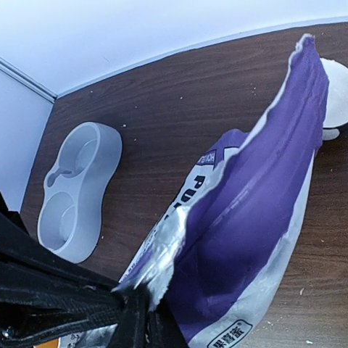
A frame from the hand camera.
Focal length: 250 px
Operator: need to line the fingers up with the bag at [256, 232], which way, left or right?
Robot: right
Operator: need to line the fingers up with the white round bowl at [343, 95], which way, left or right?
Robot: right
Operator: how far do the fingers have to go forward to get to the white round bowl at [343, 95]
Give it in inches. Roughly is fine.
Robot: 8
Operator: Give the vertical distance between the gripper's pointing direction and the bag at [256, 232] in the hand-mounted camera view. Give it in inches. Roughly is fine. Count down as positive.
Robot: -1
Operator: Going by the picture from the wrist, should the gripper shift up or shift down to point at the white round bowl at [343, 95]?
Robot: up
